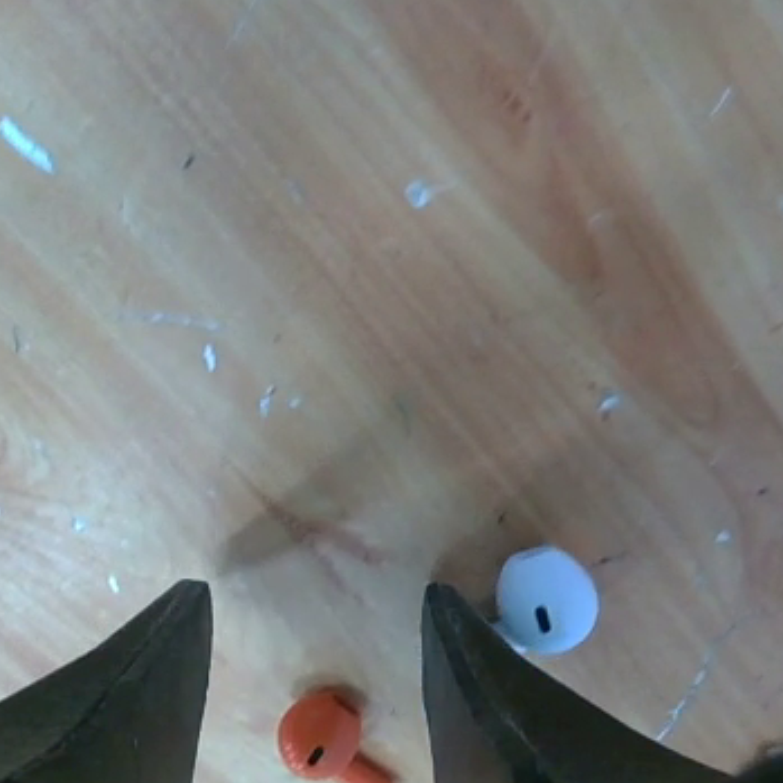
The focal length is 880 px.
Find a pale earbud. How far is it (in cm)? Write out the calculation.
Pixel: (548, 600)
Edges: (546, 546), (546, 656)
Apparent size = 656 - 546 = 110 px
True size: about 1.8 cm
Distance = focal length * true size / apparent size = 880 * 1.8 / 110 = 14.4 cm
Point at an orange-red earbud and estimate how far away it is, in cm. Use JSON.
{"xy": [330, 739], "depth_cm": 16.5}
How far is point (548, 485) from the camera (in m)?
0.134
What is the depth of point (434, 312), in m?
0.121
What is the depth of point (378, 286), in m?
0.121
